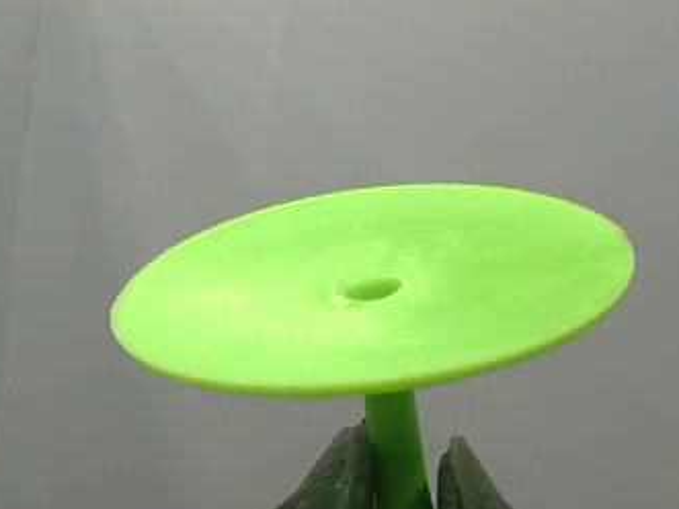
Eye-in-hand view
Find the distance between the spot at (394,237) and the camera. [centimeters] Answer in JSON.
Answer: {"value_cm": 13.9}
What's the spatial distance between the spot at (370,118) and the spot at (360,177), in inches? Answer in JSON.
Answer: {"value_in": 2.1}
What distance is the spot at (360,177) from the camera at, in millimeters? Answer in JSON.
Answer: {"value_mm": 742}
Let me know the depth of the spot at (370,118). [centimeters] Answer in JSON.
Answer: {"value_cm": 73.7}
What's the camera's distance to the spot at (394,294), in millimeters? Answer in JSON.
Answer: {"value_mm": 120}
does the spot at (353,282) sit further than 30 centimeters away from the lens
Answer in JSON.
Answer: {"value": false}
